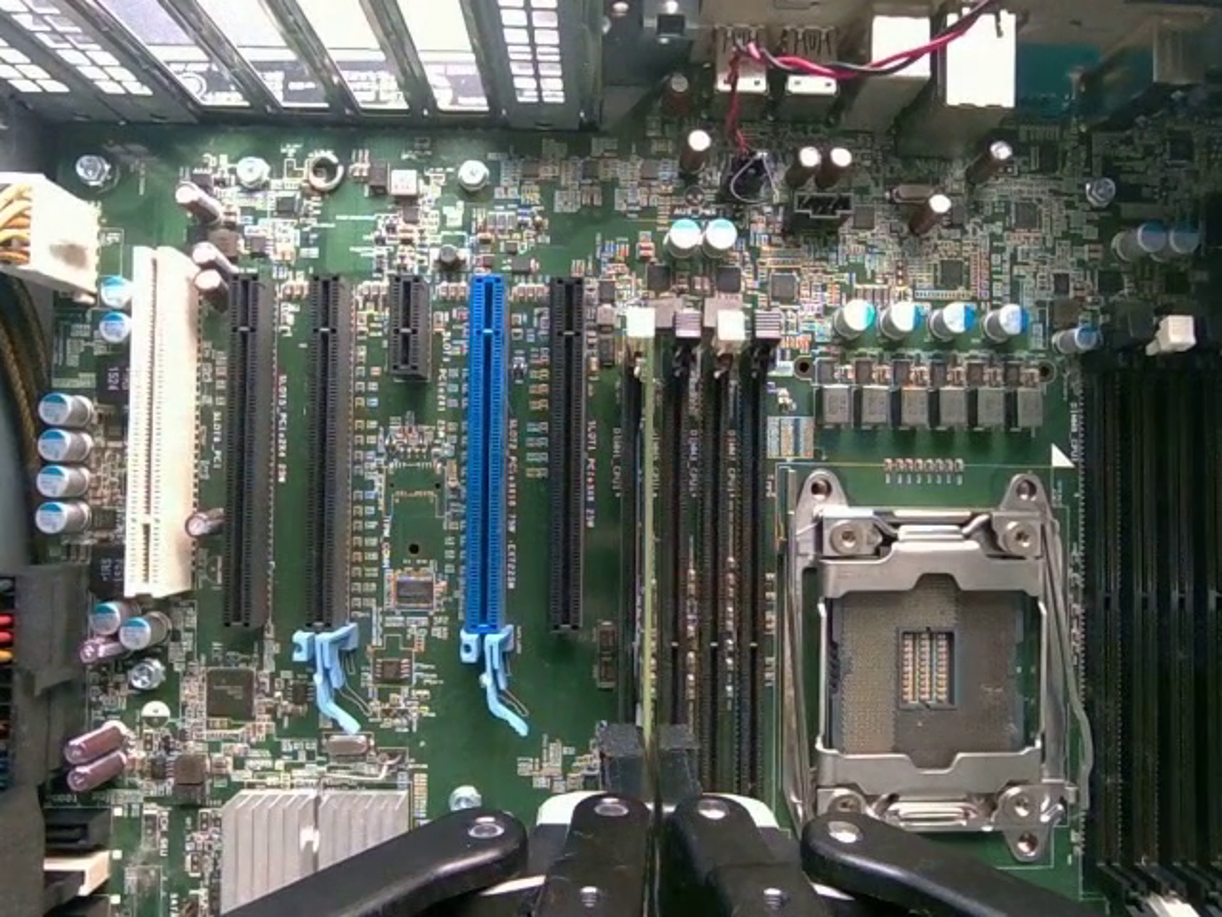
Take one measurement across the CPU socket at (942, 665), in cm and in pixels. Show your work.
Actual span ≈ 7.8 cm
Edge pixels: (781, 665), (1070, 665)
Apparent span = 1070 − 781 = 289 px
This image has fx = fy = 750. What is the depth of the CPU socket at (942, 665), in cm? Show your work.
Distance from the camera = focal length × actual span ÷ apparent span = 750 × 7.8 ÷ 289 = 20.2 cm
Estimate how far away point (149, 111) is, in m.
0.195
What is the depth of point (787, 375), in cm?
20.3
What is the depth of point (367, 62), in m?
0.174
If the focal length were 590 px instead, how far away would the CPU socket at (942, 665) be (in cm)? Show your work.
Distance from the camera = focal length × actual span ÷ apparent span = 590 × 7.8 ÷ 289 = 15.9 cm
